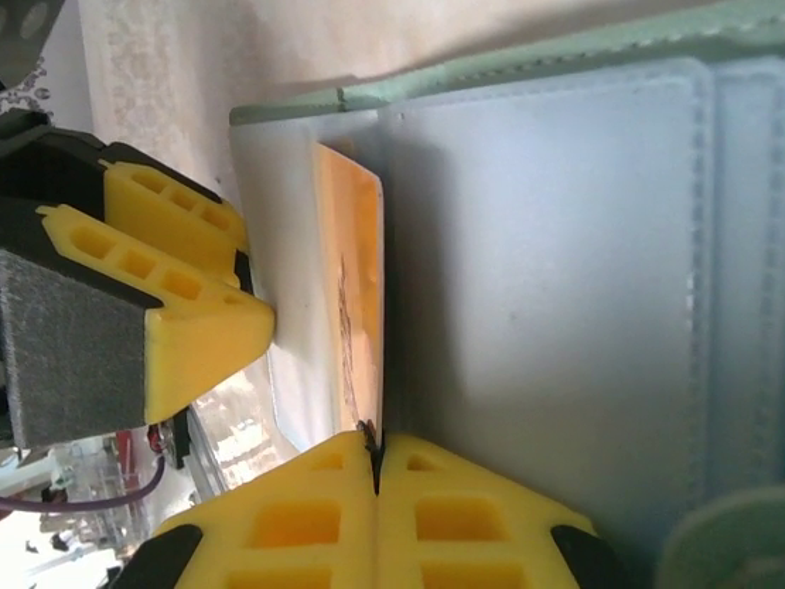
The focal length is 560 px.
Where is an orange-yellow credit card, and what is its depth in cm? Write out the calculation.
Position in the image: (350, 191)
Edges: (346, 158), (370, 424)
Span in the image = √((370 − 346)² + (424 − 158)²) = 267 px
Physical span ≈ 4.6 cm
Depth = focal length × physical span ÷ span in the image = 560 × 4.6 ÷ 267 = 9.6 cm
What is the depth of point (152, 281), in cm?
13.5
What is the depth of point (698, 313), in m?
0.061
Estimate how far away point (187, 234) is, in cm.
17.2
